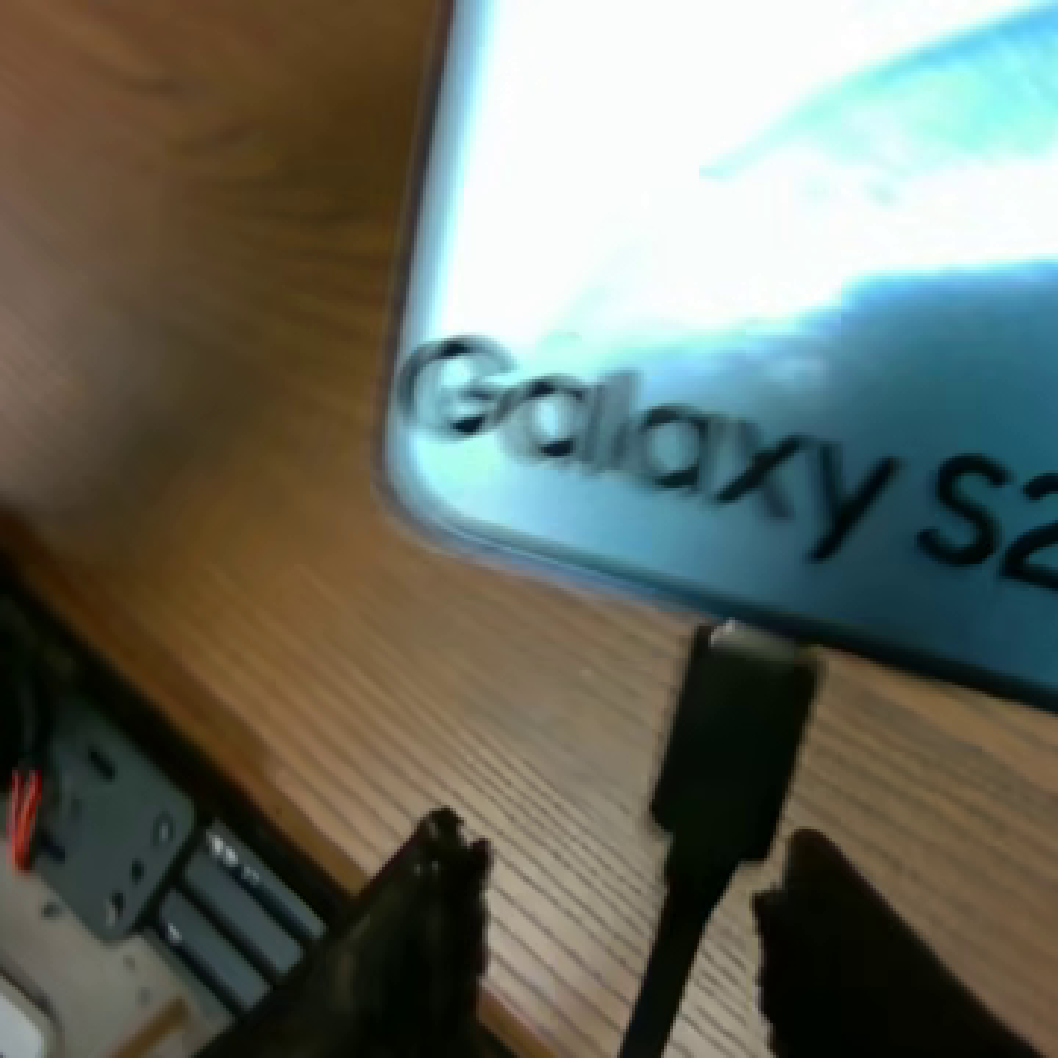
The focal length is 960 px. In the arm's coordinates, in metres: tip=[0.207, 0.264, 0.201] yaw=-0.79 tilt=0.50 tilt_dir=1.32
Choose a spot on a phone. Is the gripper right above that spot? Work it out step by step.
Phone: at (903, 283)
Spot straight below the gripper: (830, 636)
Offset right in the picture ≈ 0.025 m
Offset up in the picture ≈ 0.054 m
Picture right, in the arm's axes = (cos(yaw), sin(yaw)) = (cos(-0.79), sin(-0.79)) = (0.704, -0.710)
Picture up, in the arm's axes = (-sin(yaw), cos(yaw)) = (0.710, 0.704)
Move = offset right · picture right + offset up · picture up = 0.025 · (0.704, -0.710) + 0.054 · (0.710, 0.704) = (0.056, 0.020) m
New position = tip + move = (0.207, 0.264) + (0.056, 0.020) = (0.263, 0.284) m
Distance to move = √(0.056² + 0.020²) = 0.059 m
Lined up (within 0.02 m)? 0.059 ≥ 0.02, so no
